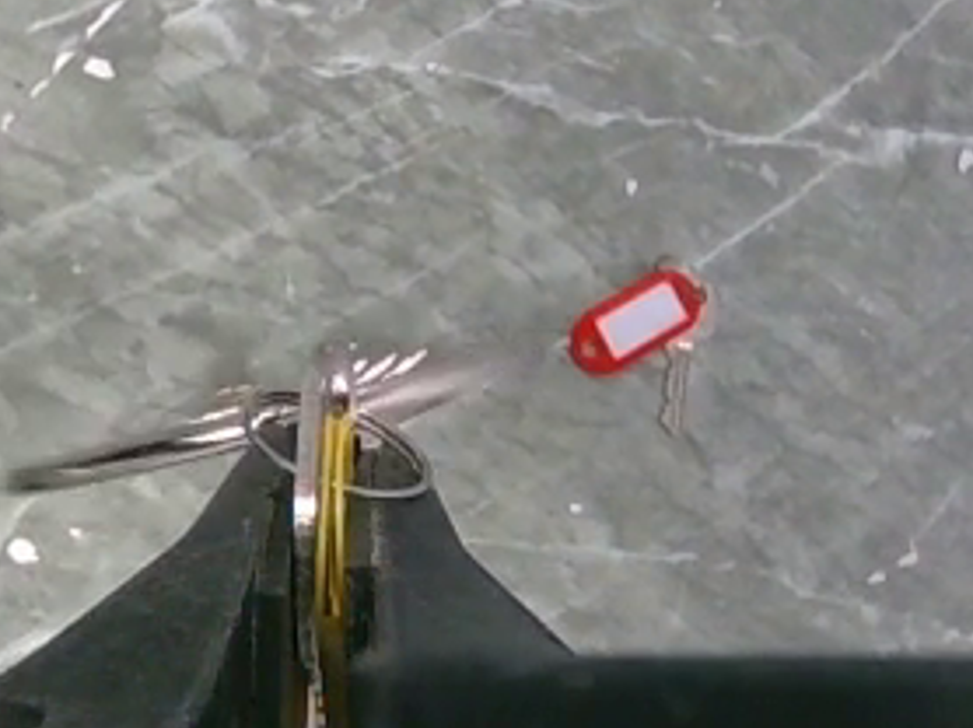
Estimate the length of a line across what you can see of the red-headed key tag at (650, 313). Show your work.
Physical size ≈ 5.0 cm
Edges: (572, 359), (697, 287)
Apparent size = √((697 − 572)² + (359 − 287)²) = 144 px
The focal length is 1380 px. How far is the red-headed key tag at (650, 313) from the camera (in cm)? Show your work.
Distance from the camera = focal length × physical size / apparent size = 1380 × 5.0 / 144 = 47.9 cm
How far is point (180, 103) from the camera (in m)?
0.416
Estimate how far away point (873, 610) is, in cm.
47.5
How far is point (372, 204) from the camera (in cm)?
43.2
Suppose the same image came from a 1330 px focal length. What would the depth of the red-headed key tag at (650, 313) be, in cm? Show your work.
Distance from the camera = focal length × physical size / apparent size = 1330 × 5.0 / 144 = 46.2 cm
